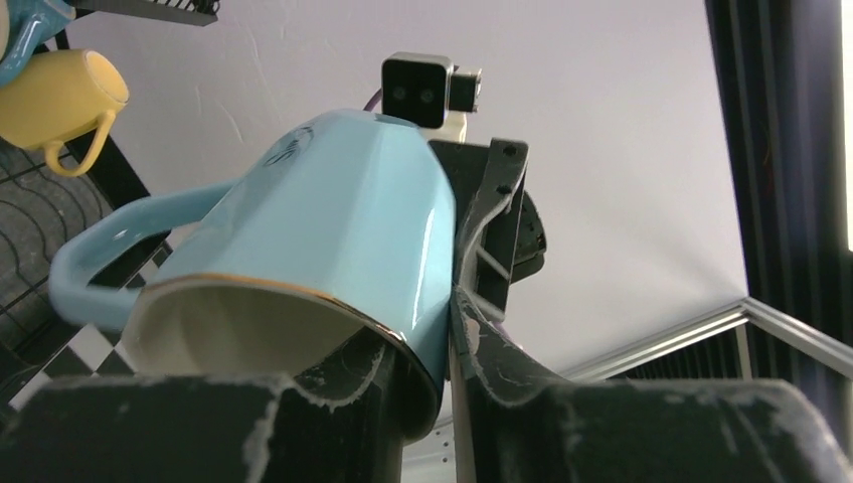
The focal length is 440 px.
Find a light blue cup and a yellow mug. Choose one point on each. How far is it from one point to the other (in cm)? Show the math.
Light blue cup: at (39, 29), depth ≈ 39.5 cm
Yellow mug: at (66, 95), depth ≈ 41.2 cm
Offset across the image ≈ 5.4 cm
Depth offset = 41.2 − 39.5 = 1.7 cm
Straight-line distance = √(offset across the image² + depth offset²) = √(5.4² + 1.7²) = 5.7 cm
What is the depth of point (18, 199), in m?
0.410
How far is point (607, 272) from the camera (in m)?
0.831
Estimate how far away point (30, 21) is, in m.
0.388
